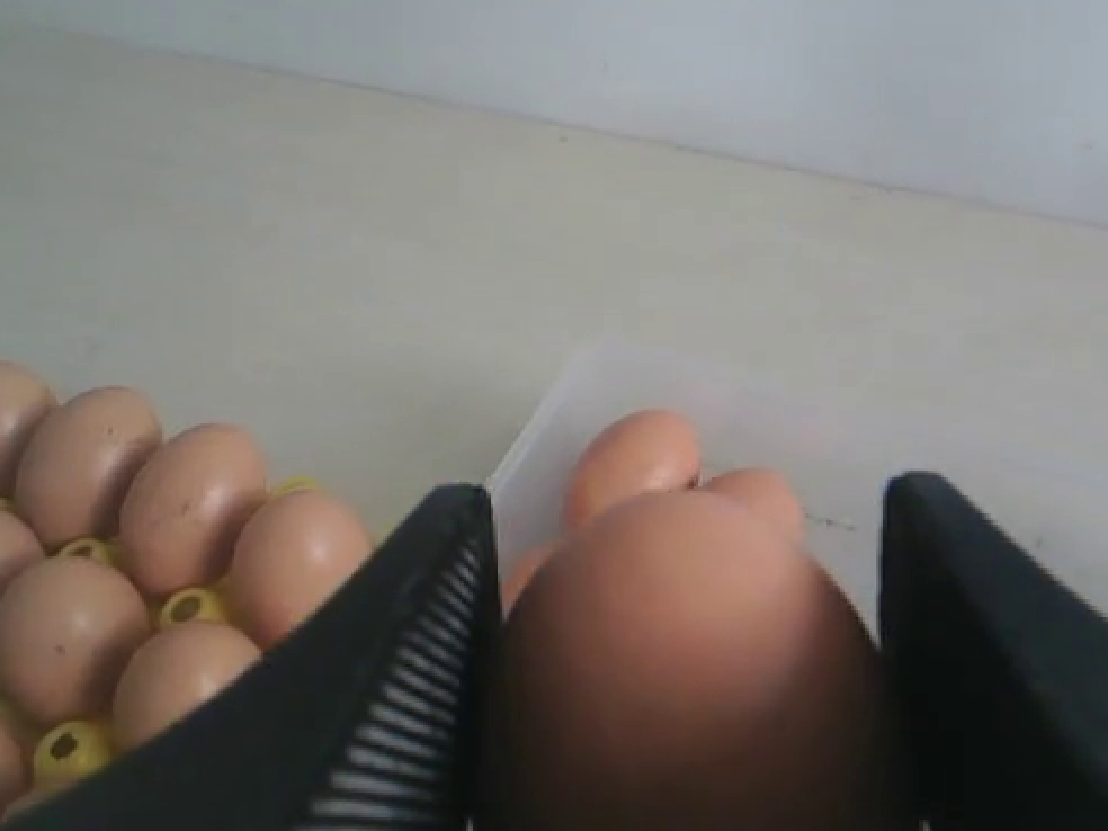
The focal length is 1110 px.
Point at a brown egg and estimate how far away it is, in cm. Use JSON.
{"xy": [197, 489], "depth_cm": 35.4}
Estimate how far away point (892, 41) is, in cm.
52.2
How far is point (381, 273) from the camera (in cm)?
54.0
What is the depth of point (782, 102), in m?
0.566
